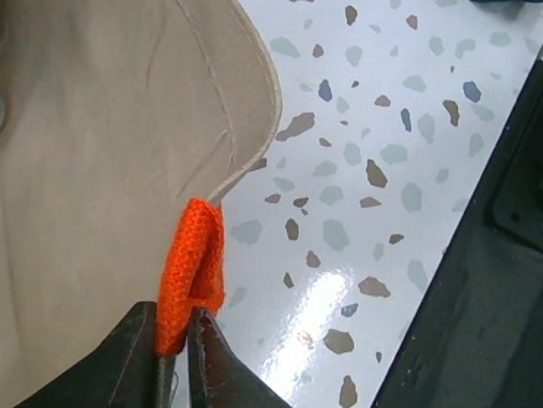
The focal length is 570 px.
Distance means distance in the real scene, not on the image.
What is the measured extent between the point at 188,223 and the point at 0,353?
0.239 metres

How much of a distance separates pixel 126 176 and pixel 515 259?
10.73 inches

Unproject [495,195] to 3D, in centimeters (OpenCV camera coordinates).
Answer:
(14.6, -0.5, 39.4)

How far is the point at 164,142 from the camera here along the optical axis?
196mm

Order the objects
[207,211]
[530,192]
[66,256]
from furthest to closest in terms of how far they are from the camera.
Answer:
[530,192]
[66,256]
[207,211]

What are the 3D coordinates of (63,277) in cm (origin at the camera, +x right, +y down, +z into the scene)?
(-10.2, 3.6, 27.0)

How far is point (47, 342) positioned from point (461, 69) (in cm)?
32.7

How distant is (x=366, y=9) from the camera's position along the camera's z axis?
0.416 meters

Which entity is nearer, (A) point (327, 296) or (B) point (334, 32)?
(A) point (327, 296)

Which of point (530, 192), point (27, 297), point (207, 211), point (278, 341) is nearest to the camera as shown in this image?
point (207, 211)

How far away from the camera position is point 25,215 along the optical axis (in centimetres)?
30.3

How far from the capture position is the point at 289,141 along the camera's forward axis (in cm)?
38.0

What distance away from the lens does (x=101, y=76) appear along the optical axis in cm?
22.3

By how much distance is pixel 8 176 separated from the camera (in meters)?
0.321

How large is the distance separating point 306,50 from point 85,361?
33.4 centimetres

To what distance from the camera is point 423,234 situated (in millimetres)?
382

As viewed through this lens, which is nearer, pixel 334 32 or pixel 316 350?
pixel 316 350

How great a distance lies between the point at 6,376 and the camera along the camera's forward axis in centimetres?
30.8

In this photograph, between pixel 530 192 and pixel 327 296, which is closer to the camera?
pixel 327 296

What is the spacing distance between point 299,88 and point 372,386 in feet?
0.647

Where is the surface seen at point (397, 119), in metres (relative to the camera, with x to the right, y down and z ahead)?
(0.084, -0.057, 0.399)

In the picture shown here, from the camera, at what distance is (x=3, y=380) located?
1.006ft

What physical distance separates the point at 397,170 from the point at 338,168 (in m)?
0.040
